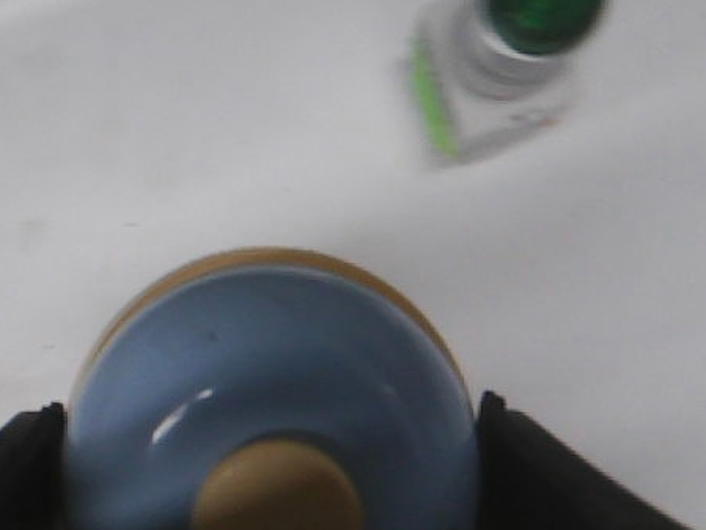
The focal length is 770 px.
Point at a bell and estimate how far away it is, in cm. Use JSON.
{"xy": [269, 471], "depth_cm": 8.6}
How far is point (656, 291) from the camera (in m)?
0.231
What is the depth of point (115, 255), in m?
0.235
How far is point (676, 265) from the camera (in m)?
0.231
